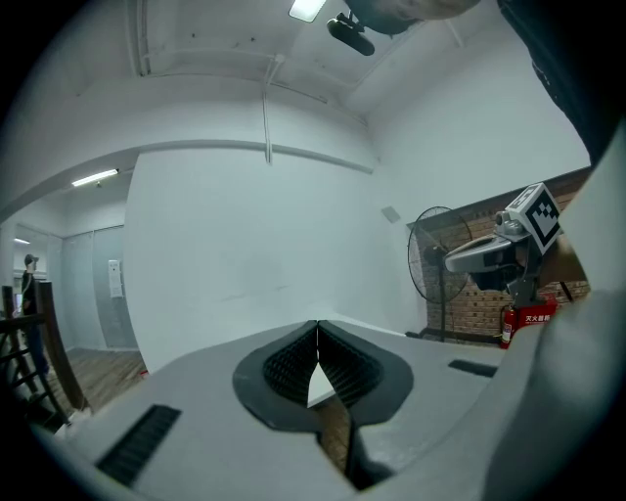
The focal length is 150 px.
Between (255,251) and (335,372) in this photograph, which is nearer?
(335,372)

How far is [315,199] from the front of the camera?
1206 millimetres

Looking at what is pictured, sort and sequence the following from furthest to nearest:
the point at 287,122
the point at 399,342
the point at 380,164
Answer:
the point at 380,164 → the point at 287,122 → the point at 399,342

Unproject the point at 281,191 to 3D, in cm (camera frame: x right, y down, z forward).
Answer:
(-25.8, -43.8, 107.1)

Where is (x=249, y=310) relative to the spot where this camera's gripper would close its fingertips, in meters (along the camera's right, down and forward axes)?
(-0.413, 0.334, 0.727)

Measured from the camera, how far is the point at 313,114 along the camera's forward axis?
132.5 centimetres

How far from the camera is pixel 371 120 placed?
5.634 feet

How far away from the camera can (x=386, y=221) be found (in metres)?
1.65

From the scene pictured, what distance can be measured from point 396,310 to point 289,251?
1385mm

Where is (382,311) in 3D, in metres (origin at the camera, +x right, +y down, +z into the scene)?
(0.698, 0.650, 1.376)

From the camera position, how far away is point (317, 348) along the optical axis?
0.10 m

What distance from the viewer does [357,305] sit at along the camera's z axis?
122.9 centimetres

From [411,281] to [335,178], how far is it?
4.589ft

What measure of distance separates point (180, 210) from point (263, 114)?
1.10 m

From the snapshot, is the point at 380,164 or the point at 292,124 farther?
the point at 380,164

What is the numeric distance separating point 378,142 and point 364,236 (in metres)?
1.44

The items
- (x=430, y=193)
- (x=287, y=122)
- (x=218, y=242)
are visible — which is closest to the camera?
(x=218, y=242)

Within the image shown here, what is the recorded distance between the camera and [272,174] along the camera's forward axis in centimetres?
105.7

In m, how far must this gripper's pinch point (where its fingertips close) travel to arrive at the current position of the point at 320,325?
0.01

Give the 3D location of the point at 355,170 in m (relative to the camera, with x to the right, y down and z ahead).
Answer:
(0.463, -0.892, 1.546)

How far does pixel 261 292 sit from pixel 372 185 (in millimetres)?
1648

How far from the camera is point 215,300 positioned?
2.472 feet

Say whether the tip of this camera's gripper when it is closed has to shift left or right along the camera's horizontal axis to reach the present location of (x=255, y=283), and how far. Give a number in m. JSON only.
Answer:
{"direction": "left", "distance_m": 0.383}

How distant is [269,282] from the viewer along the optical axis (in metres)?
0.93

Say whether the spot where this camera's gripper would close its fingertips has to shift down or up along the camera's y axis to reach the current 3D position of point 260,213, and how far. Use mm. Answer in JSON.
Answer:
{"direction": "up", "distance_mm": 294}

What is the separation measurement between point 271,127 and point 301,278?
1.31 meters

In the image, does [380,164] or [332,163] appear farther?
[380,164]
